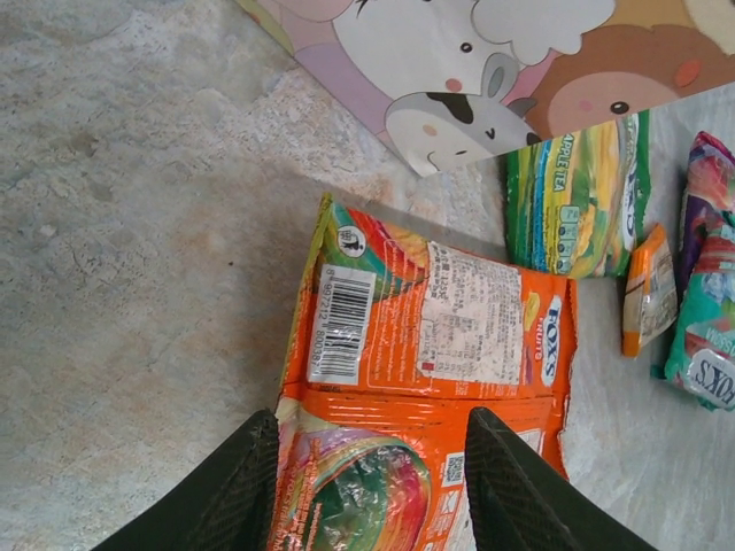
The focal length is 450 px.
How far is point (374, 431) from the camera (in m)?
0.143
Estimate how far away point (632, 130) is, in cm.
27.5
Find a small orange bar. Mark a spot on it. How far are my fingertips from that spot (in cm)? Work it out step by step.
Where the fingertips would meet: at (372, 432), depth ≈ 9.6 cm
Small orange bar: at (647, 287), depth ≈ 29.6 cm
Forward = object depth - fingertip depth = 29.6 - 9.6 = 20.0 cm
Right of the fingertips ≈ 18.5 cm
Down from the fingertips ≈ -2.6 cm
Total distance = sqrt(forward^2 + right^2 + down^2) = sqrt(20.0^2 + 18.5^2 + (-2.6)^2) = 27.4 cm
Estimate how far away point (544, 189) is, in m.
0.221
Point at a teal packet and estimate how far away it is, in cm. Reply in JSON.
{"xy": [699, 366], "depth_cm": 34.9}
